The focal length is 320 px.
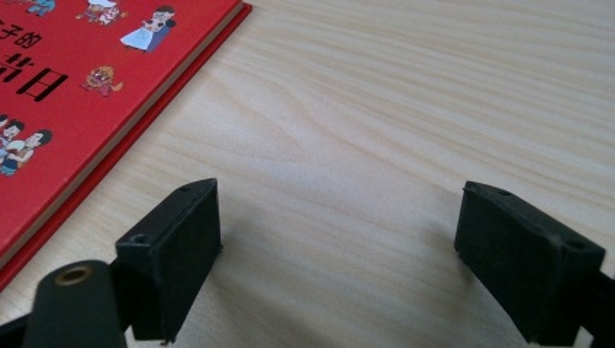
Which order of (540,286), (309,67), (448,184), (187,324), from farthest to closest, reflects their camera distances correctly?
(309,67) > (448,184) > (187,324) > (540,286)

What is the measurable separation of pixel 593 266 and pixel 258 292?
0.08m

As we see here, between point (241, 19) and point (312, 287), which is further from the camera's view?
point (241, 19)

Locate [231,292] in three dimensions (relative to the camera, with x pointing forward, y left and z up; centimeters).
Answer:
(9.5, 2.3, -3.6)

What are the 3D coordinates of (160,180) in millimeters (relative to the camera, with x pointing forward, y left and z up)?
(114, 53, -2)

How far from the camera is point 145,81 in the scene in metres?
0.12

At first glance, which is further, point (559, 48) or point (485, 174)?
point (559, 48)

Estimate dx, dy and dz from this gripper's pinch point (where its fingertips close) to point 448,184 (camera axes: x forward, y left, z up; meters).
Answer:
(0.000, -0.042, 0.003)

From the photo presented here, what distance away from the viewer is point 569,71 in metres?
0.14

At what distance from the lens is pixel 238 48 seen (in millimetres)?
149

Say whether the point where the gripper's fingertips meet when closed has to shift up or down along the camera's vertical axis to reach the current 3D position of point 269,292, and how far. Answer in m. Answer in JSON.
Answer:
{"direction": "down", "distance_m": 0.029}

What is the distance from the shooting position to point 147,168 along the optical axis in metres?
0.12

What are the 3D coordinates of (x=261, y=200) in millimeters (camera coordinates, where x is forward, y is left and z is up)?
(110, 16, -9)

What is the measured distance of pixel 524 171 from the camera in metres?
0.12

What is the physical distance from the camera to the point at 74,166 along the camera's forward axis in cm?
10.5

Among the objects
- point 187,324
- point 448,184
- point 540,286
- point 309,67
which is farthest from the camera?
point 309,67

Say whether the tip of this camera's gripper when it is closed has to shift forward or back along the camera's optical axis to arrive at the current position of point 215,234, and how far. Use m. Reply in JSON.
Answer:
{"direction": "back", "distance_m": 0.029}

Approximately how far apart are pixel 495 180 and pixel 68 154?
150 millimetres

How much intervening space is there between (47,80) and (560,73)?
21.7 centimetres

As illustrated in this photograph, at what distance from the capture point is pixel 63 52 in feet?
0.43

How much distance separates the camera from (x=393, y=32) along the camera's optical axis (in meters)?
0.15

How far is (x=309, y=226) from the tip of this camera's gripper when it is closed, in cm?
1.6

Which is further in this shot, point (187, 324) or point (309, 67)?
point (309, 67)

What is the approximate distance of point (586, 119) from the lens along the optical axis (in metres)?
0.13

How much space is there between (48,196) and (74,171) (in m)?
0.01

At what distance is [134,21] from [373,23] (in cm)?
11.3
